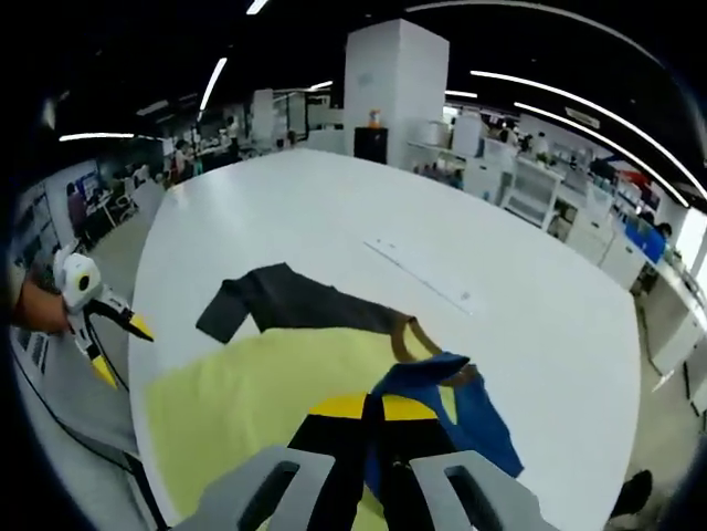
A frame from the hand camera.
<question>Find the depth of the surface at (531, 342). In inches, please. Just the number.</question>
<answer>12.1</answer>
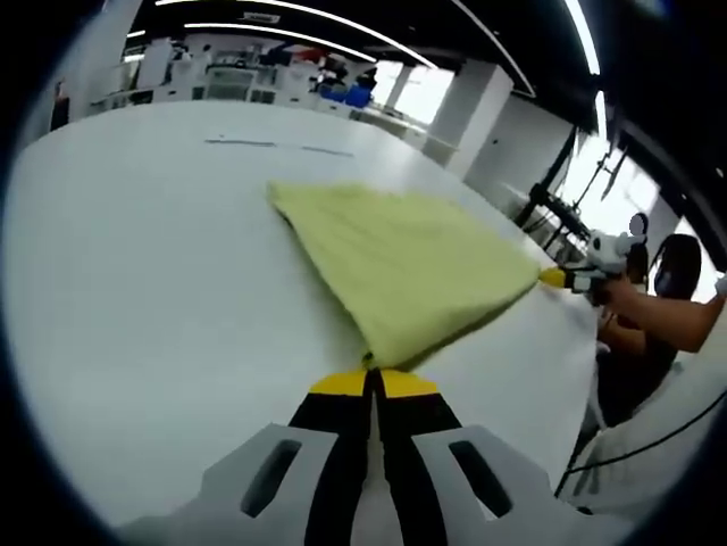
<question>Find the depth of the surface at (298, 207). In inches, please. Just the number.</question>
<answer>8.6</answer>
